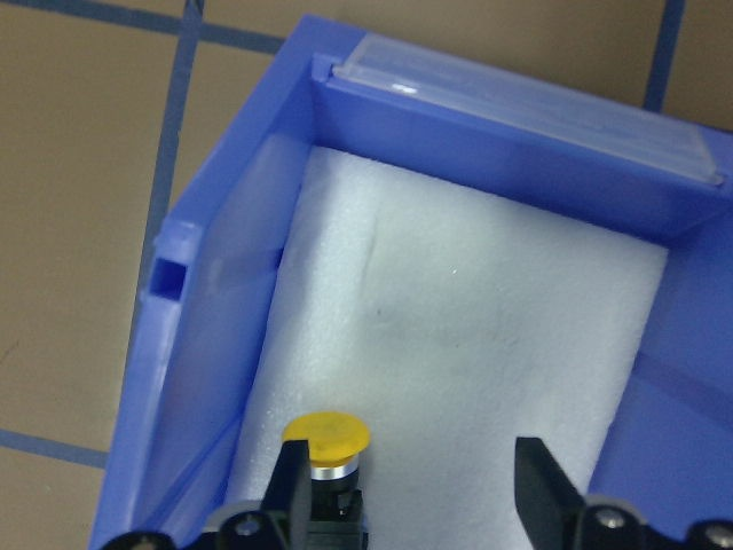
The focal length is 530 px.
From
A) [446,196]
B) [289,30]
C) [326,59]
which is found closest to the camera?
[326,59]

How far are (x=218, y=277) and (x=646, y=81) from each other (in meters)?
0.237

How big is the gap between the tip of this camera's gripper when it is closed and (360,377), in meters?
0.094

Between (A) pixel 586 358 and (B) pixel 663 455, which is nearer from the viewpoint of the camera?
(B) pixel 663 455

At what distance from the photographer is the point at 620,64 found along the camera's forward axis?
0.886 ft

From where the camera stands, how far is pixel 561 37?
27.0 centimetres

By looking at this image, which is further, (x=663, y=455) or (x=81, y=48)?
(x=81, y=48)

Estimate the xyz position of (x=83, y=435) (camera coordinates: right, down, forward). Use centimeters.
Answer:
(-15.8, 8.7, 29.2)

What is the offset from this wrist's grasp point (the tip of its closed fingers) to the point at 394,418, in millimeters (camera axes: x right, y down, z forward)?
(-1, 10, 93)

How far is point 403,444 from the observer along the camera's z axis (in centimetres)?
25.4

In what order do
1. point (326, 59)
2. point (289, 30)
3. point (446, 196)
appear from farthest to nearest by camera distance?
point (289, 30) → point (446, 196) → point (326, 59)

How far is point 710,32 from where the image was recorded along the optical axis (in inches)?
10.55

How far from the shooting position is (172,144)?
27.7 cm

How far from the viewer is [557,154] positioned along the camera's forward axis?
0.692 feet

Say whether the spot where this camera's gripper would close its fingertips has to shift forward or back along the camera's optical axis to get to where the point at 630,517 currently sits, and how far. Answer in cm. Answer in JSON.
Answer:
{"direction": "back", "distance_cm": 5.0}

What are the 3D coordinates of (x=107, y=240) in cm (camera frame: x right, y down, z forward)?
(-13.9, -2.0, 28.2)

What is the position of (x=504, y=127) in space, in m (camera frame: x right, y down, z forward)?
(0.053, -0.058, 0.207)

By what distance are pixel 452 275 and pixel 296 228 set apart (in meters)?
0.077

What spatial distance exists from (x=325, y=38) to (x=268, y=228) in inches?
3.15

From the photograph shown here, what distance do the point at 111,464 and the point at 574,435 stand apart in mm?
200

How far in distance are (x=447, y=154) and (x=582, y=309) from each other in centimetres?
9.6

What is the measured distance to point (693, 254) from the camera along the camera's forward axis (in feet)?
0.744

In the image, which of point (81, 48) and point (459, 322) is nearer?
point (459, 322)

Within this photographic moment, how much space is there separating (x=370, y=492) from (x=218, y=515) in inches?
4.44

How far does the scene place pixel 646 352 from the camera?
24.1 centimetres

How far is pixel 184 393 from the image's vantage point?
0.170 meters

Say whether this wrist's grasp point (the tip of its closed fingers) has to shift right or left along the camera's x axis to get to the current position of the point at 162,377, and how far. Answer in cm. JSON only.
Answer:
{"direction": "left", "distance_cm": 7.0}
